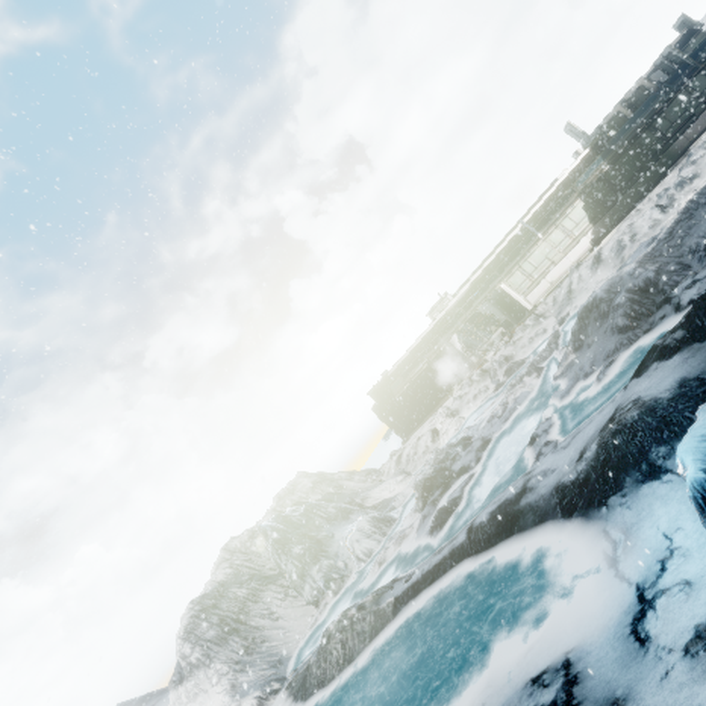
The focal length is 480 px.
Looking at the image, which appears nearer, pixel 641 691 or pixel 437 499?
pixel 641 691

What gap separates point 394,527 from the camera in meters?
25.3

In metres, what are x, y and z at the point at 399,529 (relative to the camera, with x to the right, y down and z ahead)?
(2.21, 8.65, 23.95)

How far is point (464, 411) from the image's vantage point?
104ft

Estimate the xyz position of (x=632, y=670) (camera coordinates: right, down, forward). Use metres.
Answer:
(3.74, 4.28, 6.79)

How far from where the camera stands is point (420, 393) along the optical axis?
126ft

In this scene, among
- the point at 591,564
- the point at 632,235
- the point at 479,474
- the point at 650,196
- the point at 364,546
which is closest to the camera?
the point at 591,564

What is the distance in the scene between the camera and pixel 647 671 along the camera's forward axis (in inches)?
257

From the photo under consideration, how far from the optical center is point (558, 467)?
13378 millimetres

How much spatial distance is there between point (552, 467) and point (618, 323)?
6690 mm

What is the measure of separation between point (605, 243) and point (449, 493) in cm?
1970

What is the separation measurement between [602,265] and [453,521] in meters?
18.3

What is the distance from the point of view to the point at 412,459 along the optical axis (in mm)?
32781

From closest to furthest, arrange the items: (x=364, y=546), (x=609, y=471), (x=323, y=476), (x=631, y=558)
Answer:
(x=631, y=558), (x=609, y=471), (x=364, y=546), (x=323, y=476)

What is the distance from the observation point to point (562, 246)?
32962 mm

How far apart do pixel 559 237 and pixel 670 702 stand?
102 feet

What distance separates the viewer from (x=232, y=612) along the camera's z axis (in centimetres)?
2618

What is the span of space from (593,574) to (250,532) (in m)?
27.3

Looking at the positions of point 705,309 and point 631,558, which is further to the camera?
point 705,309

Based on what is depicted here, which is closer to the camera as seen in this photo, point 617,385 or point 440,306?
point 617,385

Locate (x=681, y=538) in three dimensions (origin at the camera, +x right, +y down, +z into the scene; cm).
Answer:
(520, 296, 808)

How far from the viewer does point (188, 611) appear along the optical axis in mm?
26184

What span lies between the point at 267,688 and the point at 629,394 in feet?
59.8
